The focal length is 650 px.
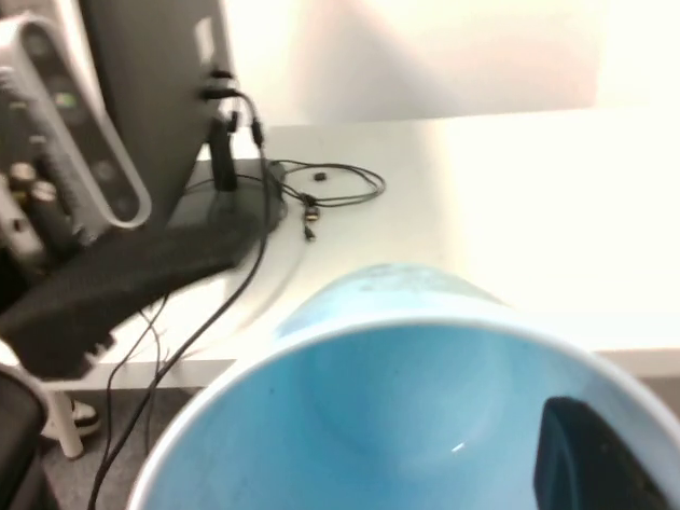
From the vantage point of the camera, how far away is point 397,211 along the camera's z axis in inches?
31.37

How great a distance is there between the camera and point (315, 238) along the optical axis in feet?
2.480

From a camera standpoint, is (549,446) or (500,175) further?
(500,175)

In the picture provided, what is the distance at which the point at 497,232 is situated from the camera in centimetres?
74.3

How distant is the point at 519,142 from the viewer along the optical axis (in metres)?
0.942

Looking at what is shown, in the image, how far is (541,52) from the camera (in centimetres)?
135.9

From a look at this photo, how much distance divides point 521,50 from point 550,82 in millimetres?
98

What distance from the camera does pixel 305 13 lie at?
1315 mm

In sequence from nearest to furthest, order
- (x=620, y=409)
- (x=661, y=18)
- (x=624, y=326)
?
(x=620, y=409) < (x=624, y=326) < (x=661, y=18)

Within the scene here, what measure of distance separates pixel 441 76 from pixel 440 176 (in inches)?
22.85

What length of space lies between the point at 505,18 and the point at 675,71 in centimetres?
34.4

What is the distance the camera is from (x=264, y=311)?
640 millimetres

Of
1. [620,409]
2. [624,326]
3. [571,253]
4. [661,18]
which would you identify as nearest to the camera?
[620,409]

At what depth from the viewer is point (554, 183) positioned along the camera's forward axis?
831 mm

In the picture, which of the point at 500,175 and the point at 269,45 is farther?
the point at 269,45

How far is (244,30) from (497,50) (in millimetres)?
518

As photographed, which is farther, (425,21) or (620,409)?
(425,21)

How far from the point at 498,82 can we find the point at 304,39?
1.363 ft

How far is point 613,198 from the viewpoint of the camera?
789 millimetres

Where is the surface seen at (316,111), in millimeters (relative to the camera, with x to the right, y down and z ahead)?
(-52, -313, 1424)

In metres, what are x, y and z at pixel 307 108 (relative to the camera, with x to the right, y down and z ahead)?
(-0.070, -0.319, 1.421)

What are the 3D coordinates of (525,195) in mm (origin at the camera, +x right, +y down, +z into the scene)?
(228, -73, 810)

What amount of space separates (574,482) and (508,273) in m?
0.600
